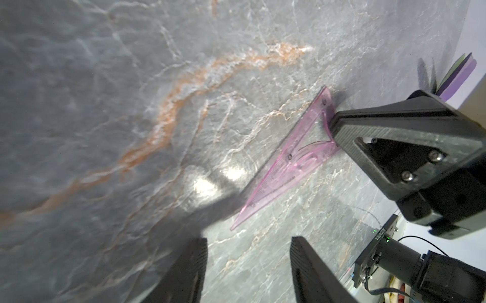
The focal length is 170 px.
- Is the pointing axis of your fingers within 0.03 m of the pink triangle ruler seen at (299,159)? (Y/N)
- N.
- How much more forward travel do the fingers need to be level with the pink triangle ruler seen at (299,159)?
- 5.2 cm.
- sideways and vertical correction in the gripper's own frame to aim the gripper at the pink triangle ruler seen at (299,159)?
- Right by 4.2 cm and up by 2.2 cm.
